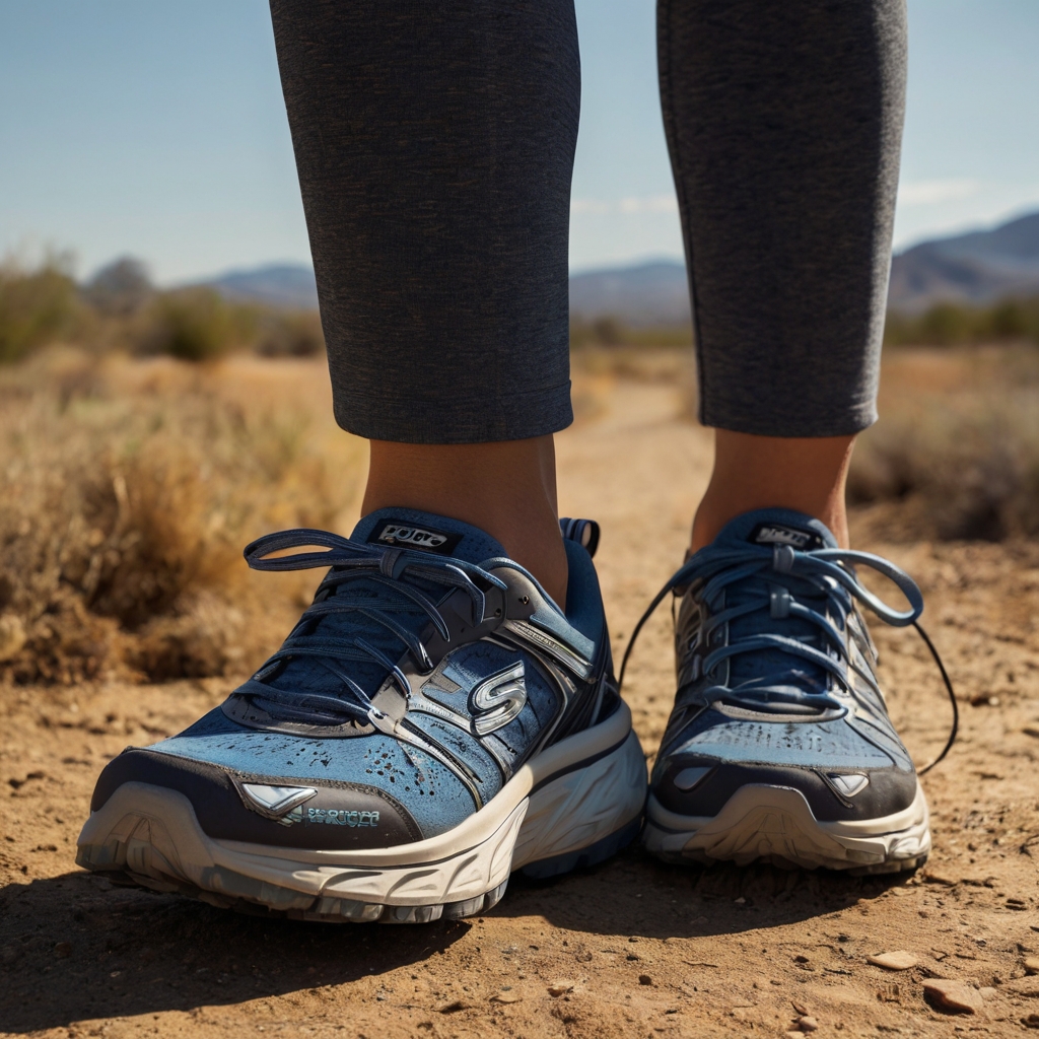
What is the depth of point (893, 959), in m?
1.04
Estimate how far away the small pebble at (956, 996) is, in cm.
96.6
